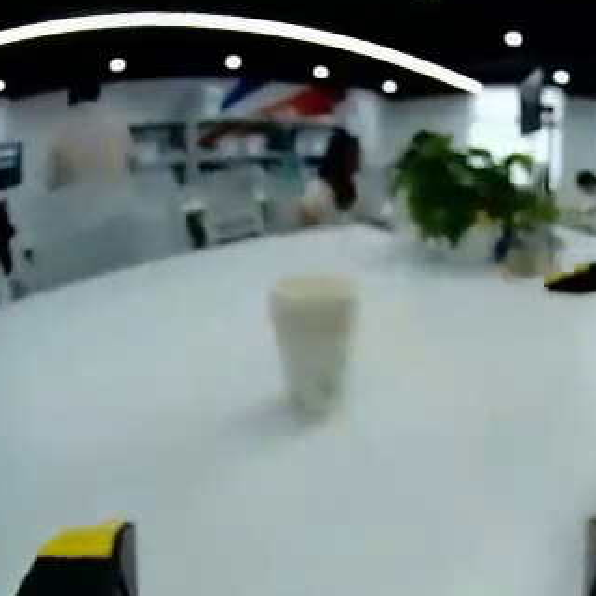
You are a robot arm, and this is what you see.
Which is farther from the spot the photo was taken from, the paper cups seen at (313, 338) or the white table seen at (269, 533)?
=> The paper cups.
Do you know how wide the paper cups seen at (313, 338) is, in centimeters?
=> About 5.7 cm.
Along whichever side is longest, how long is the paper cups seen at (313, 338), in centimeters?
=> About 12.5 cm.
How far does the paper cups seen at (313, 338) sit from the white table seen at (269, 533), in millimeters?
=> About 149 mm.
